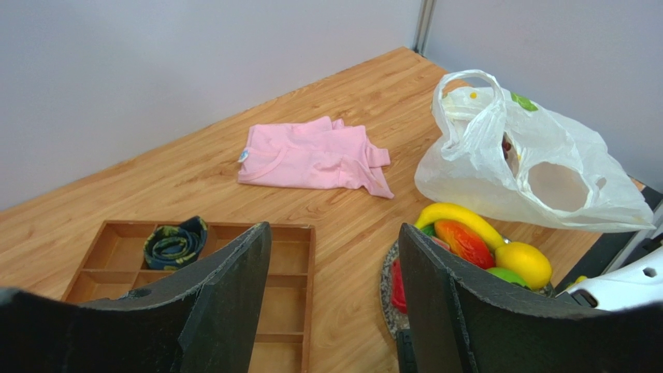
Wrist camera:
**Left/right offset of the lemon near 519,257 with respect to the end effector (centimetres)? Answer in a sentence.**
Centering the tool tip on the lemon near 519,257 calls for a sideways translation of 26.9 cm right.

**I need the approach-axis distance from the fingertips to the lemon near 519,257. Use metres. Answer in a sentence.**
Measured along the approach axis, the fingertips are short of the lemon near 519,257 by 0.161 m.

